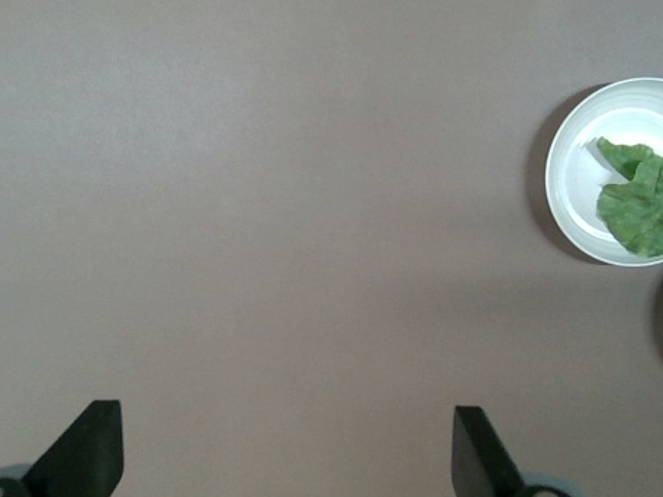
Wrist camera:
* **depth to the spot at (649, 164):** 22.8 in
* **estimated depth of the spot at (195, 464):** 26.2 in
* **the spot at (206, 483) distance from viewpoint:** 26.4 in
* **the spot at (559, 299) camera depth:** 25.0 in
